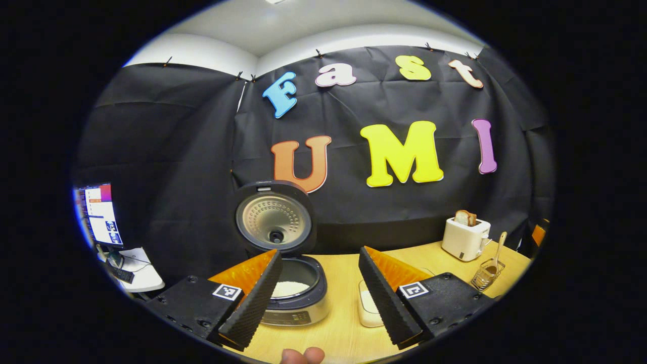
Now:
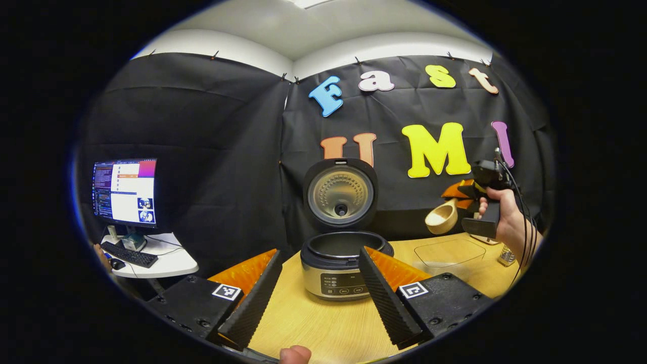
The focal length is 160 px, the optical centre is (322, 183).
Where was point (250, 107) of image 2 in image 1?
[200, 113]
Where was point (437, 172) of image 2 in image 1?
[402, 179]
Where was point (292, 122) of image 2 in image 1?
[243, 126]
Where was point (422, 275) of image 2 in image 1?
on the gripper
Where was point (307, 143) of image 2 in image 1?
[257, 149]
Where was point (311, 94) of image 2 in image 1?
[265, 93]
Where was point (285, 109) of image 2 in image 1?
[238, 111]
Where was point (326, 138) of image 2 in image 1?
[277, 143]
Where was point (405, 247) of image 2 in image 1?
hidden
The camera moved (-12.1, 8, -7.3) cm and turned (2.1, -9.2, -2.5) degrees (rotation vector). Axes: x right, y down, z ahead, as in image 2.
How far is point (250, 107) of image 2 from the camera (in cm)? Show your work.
In image 1: (200, 113)
Lens distortion: too large to triangulate
Estimated depth ≈ 83.4 cm
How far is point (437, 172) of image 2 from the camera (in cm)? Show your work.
In image 1: (402, 179)
Lens distortion: too large to triangulate
Estimated depth ≈ 59.6 cm
